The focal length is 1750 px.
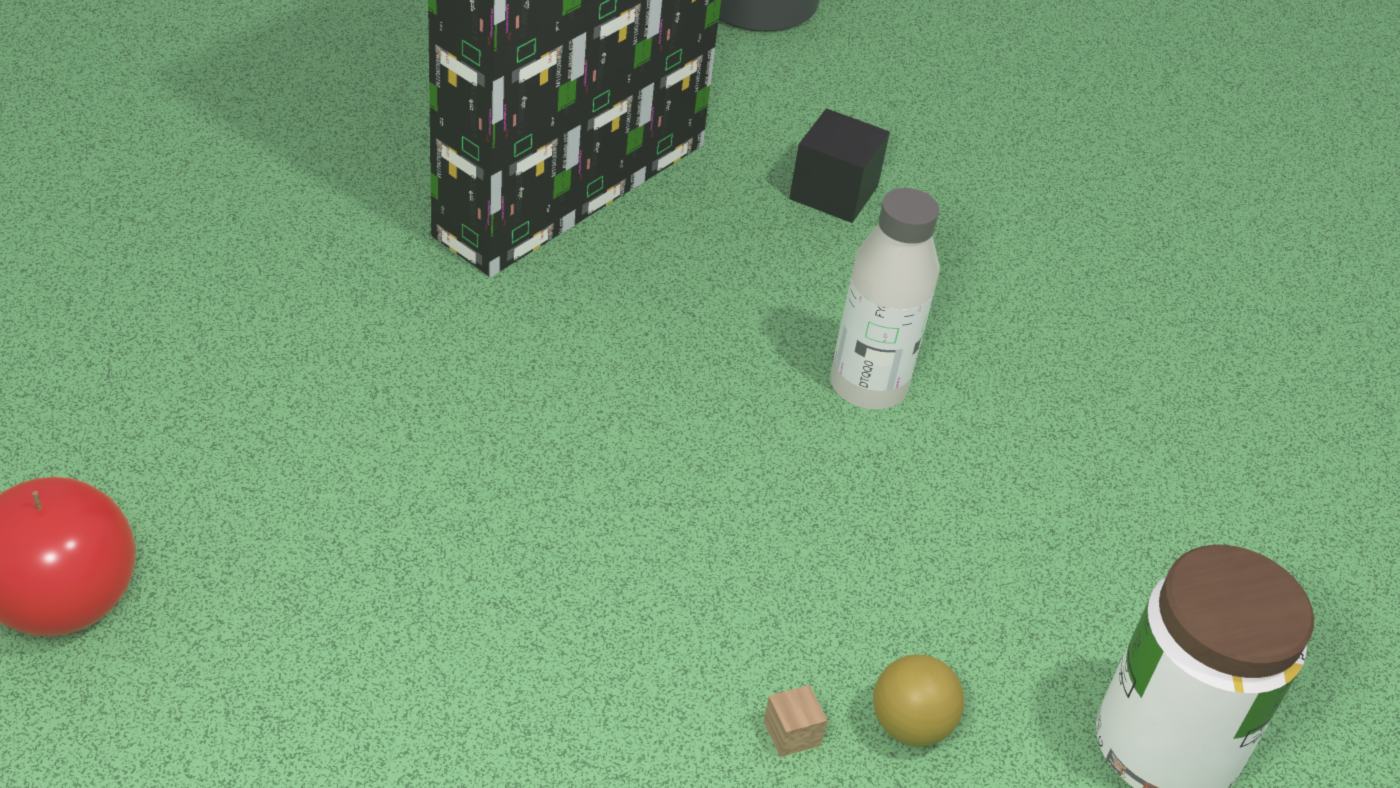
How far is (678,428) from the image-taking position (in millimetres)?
961

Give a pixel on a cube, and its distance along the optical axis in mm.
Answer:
(838, 165), 1078 mm

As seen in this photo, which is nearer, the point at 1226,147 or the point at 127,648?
the point at 127,648

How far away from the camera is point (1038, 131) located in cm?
119.1

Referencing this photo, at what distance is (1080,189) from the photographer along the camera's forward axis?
1.150 m

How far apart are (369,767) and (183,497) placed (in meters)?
0.191

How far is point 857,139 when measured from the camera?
1090 millimetres

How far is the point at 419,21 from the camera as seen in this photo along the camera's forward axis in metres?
1.210

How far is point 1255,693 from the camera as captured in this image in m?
0.752

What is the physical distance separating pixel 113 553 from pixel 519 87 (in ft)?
1.087

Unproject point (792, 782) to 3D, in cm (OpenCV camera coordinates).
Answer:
(4.3, 18.0, 81.0)

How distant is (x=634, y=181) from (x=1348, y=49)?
57.7cm

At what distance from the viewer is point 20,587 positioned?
78.1 centimetres

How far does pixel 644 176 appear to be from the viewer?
1.106 metres

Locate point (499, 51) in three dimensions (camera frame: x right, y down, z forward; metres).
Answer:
(-0.106, -0.181, 0.922)

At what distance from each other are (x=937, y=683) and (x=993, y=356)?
278 millimetres

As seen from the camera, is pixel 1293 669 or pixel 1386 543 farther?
pixel 1386 543

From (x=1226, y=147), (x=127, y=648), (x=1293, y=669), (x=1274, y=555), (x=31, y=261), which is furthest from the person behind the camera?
(x=1226, y=147)
